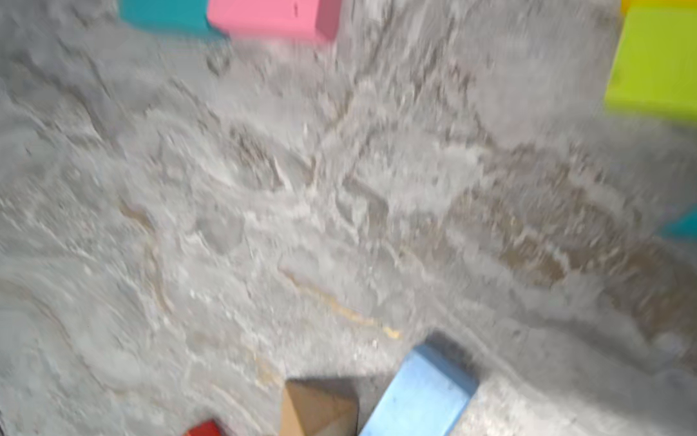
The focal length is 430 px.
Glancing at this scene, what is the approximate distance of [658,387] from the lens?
13.0 centimetres

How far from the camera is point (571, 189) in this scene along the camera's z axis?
15.2cm

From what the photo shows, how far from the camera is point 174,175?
0.251 m

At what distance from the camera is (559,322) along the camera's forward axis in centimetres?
14.9

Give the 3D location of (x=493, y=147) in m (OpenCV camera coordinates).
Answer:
(0.058, -0.026, 0.169)

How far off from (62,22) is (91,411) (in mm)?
213

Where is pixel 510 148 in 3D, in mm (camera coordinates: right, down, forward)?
(64, -25, 165)

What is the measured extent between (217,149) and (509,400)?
179 mm

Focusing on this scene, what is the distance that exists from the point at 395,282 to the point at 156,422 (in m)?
0.157

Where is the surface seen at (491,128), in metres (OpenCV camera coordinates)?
(0.058, -0.033, 0.170)

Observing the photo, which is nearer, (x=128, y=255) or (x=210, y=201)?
(x=210, y=201)

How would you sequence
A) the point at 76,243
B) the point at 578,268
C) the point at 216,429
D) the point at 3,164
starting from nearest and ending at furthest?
the point at 578,268
the point at 216,429
the point at 76,243
the point at 3,164

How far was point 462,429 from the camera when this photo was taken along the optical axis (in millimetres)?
164

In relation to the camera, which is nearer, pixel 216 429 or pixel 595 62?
pixel 595 62

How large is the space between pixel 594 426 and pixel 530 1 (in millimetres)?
153

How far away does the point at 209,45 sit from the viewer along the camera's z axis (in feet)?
0.805

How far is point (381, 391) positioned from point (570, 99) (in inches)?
5.31

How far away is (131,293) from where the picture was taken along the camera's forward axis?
0.856 ft

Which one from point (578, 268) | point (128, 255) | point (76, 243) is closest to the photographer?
point (578, 268)

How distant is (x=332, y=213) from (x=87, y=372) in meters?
0.182

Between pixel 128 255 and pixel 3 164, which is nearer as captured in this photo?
pixel 128 255

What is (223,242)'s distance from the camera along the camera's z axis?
0.232m

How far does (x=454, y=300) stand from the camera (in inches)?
6.72
